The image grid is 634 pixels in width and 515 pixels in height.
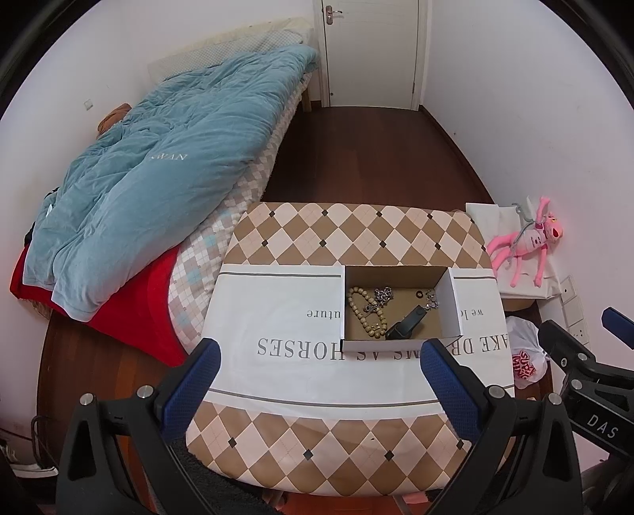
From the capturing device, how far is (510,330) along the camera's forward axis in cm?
65.4

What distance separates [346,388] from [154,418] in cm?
32.4

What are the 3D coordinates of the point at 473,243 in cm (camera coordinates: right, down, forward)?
(34.2, -5.8, 45.9)

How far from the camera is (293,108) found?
1.017 m

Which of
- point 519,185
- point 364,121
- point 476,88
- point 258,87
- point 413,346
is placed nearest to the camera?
point 413,346

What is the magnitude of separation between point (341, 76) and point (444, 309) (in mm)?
2162

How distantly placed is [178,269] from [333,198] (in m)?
0.921

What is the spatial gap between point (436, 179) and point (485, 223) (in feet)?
1.935

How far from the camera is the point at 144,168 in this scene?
0.397 m

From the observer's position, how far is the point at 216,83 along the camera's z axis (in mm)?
1134

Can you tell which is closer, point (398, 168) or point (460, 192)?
point (460, 192)

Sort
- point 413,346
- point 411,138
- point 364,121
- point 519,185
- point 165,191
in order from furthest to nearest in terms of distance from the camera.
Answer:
point 364,121
point 411,138
point 519,185
point 165,191
point 413,346

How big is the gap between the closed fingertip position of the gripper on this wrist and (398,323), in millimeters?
246

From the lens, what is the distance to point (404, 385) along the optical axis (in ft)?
1.074

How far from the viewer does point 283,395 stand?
0.333m

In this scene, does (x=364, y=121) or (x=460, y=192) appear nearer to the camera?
(x=460, y=192)

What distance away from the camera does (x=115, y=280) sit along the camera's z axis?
0.343 meters

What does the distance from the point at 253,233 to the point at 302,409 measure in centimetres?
36.4

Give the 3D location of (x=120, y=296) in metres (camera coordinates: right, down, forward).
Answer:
(-0.415, 0.057, 0.383)

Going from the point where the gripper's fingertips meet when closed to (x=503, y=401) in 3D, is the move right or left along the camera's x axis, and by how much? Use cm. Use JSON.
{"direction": "right", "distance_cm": 6.2}

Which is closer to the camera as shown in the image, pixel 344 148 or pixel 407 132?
pixel 344 148

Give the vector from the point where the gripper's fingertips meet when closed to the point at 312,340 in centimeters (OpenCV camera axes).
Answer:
(-1.0, 8.0, 24.9)

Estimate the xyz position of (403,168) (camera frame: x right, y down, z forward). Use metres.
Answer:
(0.507, -0.606, 1.318)

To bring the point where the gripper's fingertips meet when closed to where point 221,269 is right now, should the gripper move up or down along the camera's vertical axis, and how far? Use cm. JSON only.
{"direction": "up", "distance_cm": 3.3}

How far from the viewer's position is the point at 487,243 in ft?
2.412

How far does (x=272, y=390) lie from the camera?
0.339 m

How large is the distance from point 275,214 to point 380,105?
2.052m
